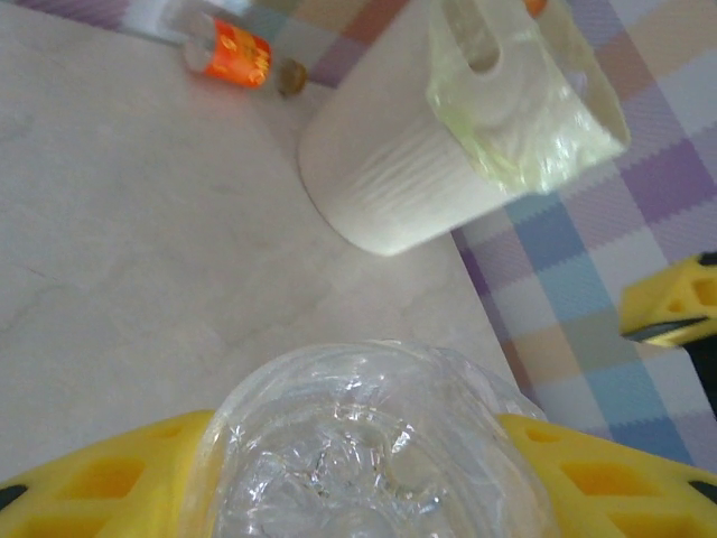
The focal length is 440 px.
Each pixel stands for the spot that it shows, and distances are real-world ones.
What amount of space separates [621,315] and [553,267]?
57.4cm

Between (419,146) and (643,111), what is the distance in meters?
0.398

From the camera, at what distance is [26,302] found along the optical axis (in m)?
0.304

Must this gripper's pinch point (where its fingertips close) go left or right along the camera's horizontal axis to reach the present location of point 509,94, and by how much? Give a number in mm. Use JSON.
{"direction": "right", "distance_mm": 128}

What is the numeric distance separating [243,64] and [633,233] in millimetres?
576

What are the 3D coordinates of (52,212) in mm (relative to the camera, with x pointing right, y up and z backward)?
(-233, 45, -338)

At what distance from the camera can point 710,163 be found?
22.29 inches

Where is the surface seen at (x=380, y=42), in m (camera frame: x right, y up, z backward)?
(0.029, 0.236, -0.452)

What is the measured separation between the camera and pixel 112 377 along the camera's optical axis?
321 mm

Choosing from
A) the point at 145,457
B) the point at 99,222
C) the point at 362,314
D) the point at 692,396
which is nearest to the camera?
the point at 145,457

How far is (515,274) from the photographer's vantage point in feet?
2.471

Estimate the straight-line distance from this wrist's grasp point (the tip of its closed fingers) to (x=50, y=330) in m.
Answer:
0.302

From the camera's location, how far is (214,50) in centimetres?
45.8

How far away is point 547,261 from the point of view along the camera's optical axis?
2.352ft

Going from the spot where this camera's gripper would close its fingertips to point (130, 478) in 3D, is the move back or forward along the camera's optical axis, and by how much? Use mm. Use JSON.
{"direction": "back", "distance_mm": 25}

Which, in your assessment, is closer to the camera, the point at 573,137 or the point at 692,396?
the point at 573,137

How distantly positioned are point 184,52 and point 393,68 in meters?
0.244

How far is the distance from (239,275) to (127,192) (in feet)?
0.404

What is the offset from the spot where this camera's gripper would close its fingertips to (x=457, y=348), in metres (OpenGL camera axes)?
(0.150, -0.076, -0.535)

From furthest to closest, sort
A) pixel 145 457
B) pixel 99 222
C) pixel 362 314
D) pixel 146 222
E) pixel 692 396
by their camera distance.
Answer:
1. pixel 692 396
2. pixel 362 314
3. pixel 146 222
4. pixel 99 222
5. pixel 145 457

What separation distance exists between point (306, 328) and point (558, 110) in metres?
0.306

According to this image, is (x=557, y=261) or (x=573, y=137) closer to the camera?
(x=573, y=137)

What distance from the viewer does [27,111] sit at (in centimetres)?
35.6

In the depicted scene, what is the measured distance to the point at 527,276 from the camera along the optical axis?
74.1 cm

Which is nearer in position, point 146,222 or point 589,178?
point 146,222

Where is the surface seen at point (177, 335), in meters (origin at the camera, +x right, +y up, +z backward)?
(-0.146, -0.054, -0.366)

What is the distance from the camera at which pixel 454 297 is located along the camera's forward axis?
67.3 cm
